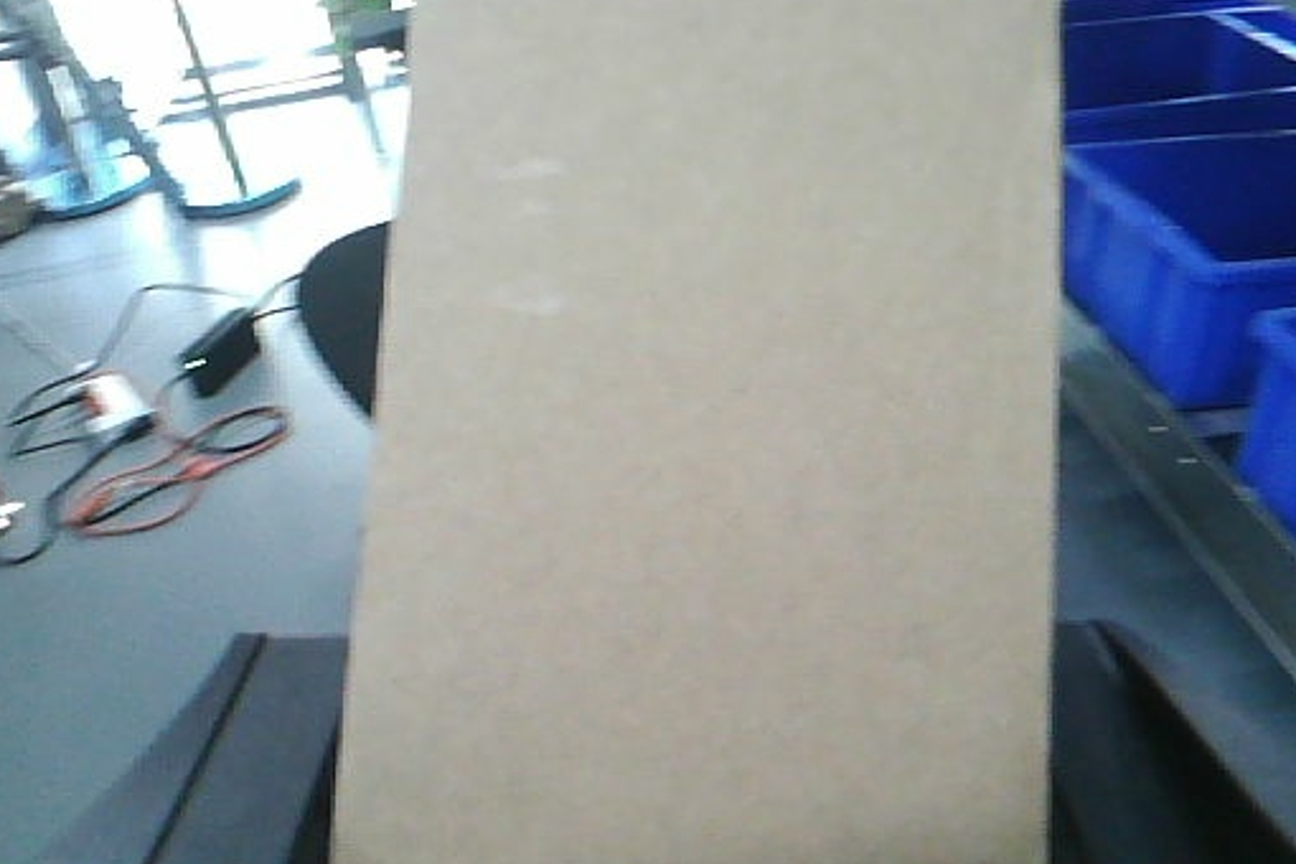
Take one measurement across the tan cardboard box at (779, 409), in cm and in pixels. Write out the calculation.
Physical size ≈ 4.4 cm
Endpoints: (380, 402), (1056, 415)
Size in the image = √((1056 - 380)² + (415 - 402)²) = 676 px
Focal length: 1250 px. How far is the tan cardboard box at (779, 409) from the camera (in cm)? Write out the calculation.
Depth = focal length × physical size / size in the image = 1250 × 4.4 / 676 = 8.1 cm
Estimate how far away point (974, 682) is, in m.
0.080
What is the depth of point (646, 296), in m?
0.083
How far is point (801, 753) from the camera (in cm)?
7.9
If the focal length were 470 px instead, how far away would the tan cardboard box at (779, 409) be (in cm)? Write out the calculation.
Depth = focal length × physical size / size in the image = 470 × 4.4 / 676 = 3.1 cm
